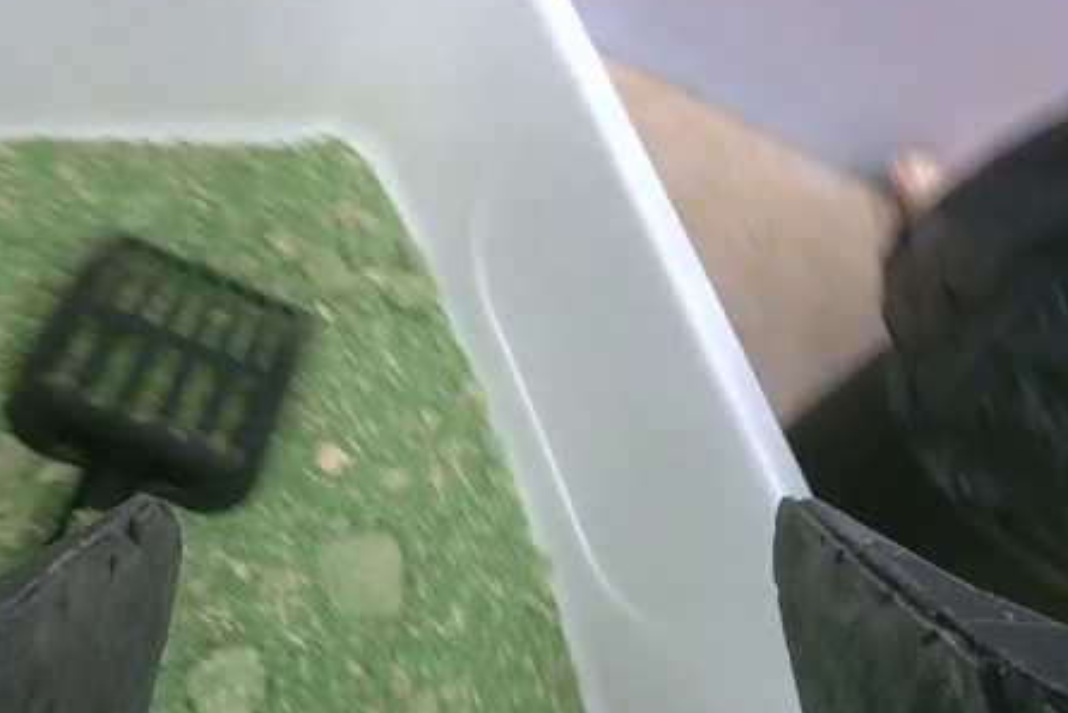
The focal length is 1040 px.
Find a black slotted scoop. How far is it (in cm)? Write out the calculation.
Position in the image: (154, 378)
Endpoints: (24, 360), (261, 460)
Span in the image = √((261 - 24)² + (460 - 360)²) = 257 px
Real span ≈ 9.3 cm
Depth = focal length · real span / span in the image = 1040 · 9.3 / 257 = 37.6 cm
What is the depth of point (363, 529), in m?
0.425
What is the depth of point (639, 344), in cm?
39.7
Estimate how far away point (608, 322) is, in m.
0.410
